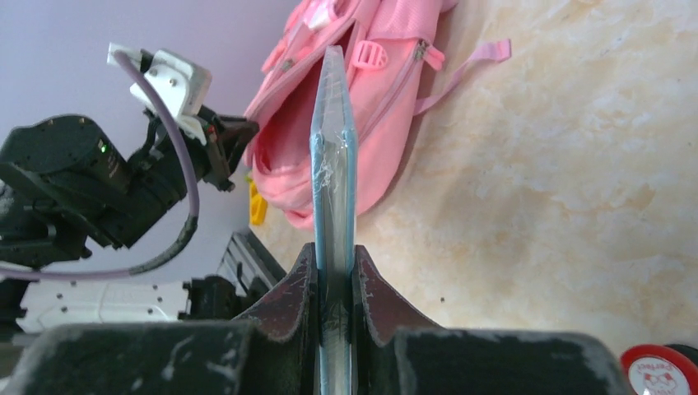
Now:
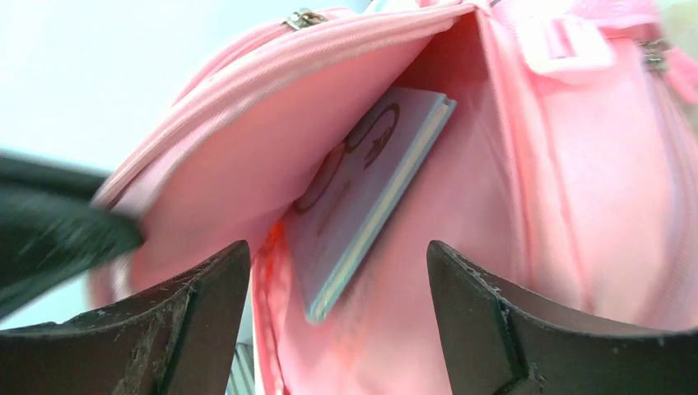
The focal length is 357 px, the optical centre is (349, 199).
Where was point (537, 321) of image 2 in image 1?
on the gripper
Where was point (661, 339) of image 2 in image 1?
on the gripper
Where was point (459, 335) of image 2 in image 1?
on the gripper
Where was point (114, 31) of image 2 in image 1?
out of view
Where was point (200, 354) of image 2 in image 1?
on the gripper
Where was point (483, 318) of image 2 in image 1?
on the gripper
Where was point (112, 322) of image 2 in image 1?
on the gripper
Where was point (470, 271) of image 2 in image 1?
on the gripper
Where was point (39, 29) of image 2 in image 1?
out of view
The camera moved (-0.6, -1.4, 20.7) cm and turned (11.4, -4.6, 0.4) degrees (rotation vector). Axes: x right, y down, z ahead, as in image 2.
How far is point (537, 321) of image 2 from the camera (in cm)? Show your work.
Match in image 1: it moves with the camera, so can't triangulate
Depth by eye: about 7.0 cm
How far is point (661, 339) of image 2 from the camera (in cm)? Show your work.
Match in image 1: it moves with the camera, so can't triangulate
Depth by eye: about 4.2 cm
